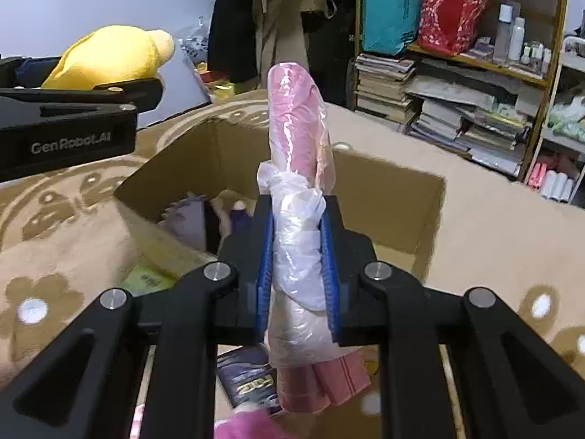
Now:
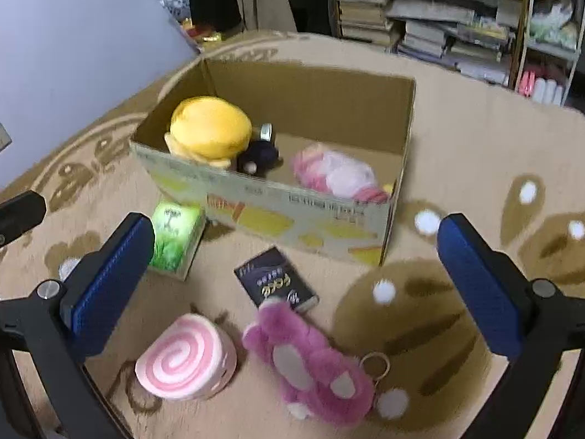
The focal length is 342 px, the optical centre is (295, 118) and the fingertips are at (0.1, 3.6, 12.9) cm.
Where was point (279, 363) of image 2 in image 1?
out of view
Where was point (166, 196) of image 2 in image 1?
[147, 260]
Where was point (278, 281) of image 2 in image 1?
[258, 381]
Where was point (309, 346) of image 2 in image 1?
out of view
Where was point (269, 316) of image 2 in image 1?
[242, 420]
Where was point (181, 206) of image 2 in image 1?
[162, 276]
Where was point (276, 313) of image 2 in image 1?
[251, 417]
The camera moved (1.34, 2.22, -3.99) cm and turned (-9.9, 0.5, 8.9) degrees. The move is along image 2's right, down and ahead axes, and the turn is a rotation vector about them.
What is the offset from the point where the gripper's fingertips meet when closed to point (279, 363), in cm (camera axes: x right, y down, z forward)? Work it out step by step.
Same point in image 1: out of view, so can't triangulate
Depth by eye ≈ 20.4 cm
Right of the camera ≈ -1.2 cm
Down from the camera ≈ 18.1 cm
From the fingertips = (right, down, depth) - fingertips = (-1.2, 18.1, 20.4) - (0.1, 3.6, 12.9) = (-1.3, 14.5, 7.5) cm
If I closed now, would that point be between the fingertips? no
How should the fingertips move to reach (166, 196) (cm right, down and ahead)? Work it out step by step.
Same point in image 1: (147, 260)
Lens distortion: too large to triangulate
Depth by eye ≈ 35.1 cm
Right of the camera ≈ -14.2 cm
Down from the camera ≈ 8.6 cm
From the fingertips = (right, down, depth) - fingertips = (-14.2, 8.6, 35.1) - (0.1, 3.6, 12.9) = (-14.3, 5.0, 22.2) cm
If I closed now, would that point be between the fingertips? no
